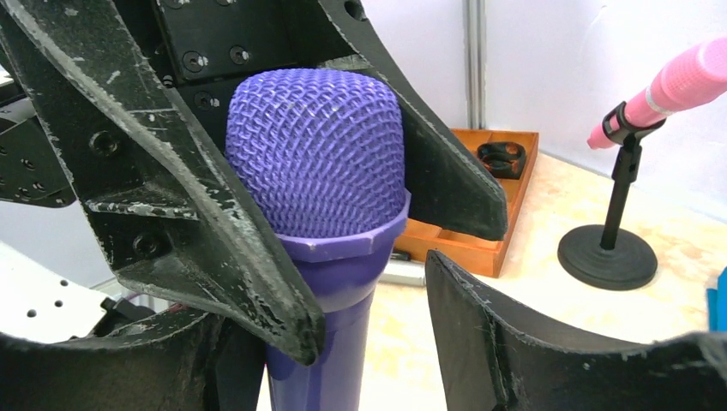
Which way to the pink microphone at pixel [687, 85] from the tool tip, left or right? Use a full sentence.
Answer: From the hand's current position, the pink microphone at pixel [687, 85] is to the right.
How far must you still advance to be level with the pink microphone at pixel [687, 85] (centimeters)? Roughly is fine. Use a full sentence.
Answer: The forward distance from the fingertips along the gripper's axis to the pink microphone at pixel [687, 85] is 18 centimeters.
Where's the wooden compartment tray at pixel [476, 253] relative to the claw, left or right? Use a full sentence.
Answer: The side of the gripper that the wooden compartment tray at pixel [476, 253] is on is the right.
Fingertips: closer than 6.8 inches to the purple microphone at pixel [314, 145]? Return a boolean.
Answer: True
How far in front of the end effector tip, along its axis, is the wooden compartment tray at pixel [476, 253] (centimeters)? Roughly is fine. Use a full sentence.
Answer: Moving straight along its axis, the tool tip reaches the level of the wooden compartment tray at pixel [476, 253] after 19 centimeters.
